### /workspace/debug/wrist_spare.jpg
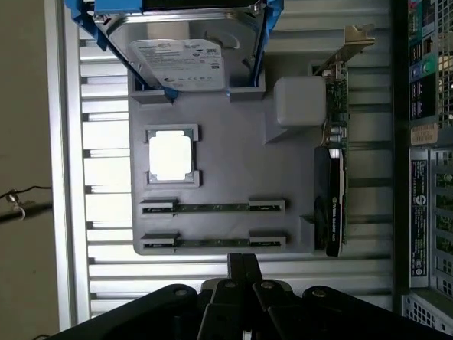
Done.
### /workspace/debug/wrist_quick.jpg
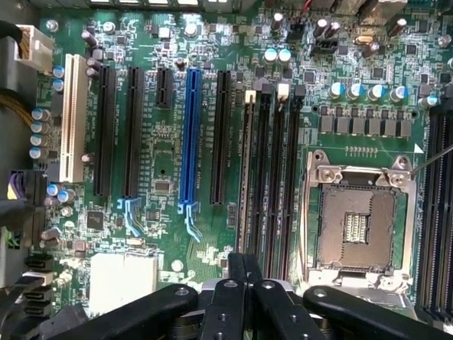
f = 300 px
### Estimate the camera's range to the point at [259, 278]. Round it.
13 cm

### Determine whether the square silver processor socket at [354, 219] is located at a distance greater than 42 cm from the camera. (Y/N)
N

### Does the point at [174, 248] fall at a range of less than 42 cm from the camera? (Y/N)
Y

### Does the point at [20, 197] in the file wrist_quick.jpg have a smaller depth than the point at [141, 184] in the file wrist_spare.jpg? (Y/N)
Y

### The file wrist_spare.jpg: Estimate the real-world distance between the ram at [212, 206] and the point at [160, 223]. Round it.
6 cm

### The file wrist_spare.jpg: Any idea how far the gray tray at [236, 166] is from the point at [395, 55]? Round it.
19 cm

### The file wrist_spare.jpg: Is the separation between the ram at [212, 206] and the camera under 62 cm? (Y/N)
Y

